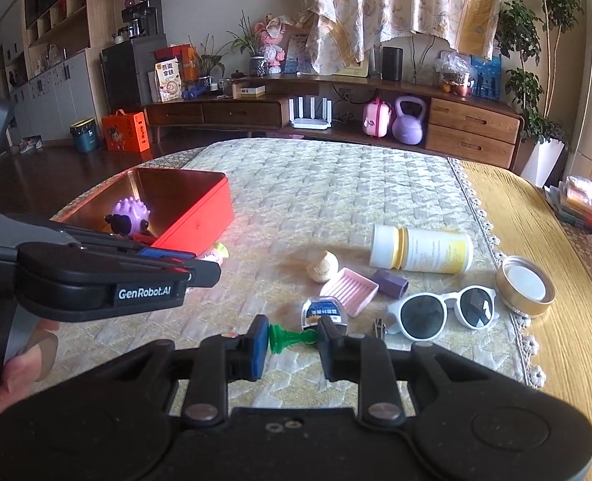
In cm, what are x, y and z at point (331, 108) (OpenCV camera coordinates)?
(21.0, -78.6, 173.4)

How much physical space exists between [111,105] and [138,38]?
27.08 inches

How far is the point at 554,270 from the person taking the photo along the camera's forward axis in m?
0.307

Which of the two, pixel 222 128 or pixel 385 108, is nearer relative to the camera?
pixel 385 108

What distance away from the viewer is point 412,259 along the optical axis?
0.295 metres

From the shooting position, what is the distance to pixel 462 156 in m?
1.456

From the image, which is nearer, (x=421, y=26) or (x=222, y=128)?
(x=421, y=26)

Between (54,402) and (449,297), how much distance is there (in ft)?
0.937

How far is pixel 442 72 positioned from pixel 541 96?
608mm

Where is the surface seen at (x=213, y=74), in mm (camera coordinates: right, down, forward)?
(-620, -1253, 2050)

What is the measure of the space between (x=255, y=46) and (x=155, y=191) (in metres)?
1.761

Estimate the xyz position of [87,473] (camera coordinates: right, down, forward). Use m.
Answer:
(-0.034, 0.038, 0.031)

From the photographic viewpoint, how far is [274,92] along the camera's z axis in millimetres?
1805

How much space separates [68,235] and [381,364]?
162mm

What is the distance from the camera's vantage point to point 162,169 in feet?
1.348

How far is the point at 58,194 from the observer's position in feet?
5.627

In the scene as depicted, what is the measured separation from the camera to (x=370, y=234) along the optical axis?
376 mm

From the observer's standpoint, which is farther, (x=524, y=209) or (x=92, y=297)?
(x=524, y=209)

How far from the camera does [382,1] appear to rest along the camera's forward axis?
1.288 meters

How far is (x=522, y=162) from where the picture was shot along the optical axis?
1.321 m

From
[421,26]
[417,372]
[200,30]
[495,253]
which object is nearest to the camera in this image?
[417,372]

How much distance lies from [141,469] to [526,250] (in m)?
0.462

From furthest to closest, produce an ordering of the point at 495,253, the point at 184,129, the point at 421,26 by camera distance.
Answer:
the point at 184,129
the point at 421,26
the point at 495,253
